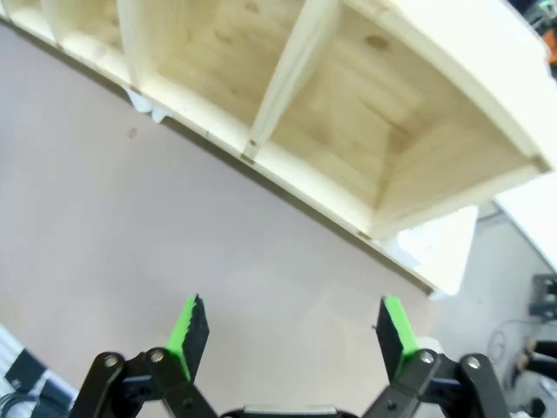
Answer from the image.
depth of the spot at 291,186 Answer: 41.0 cm.
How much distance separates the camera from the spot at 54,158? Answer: 38.9 cm.
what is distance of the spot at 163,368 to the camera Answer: 8.5 cm.
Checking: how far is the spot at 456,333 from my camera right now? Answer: 156.2 cm.
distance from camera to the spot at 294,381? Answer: 41.0 cm.
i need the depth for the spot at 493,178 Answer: 22.0 cm.
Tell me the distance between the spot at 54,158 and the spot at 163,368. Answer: 45.1 cm.
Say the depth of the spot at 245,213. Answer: 45.1 cm.
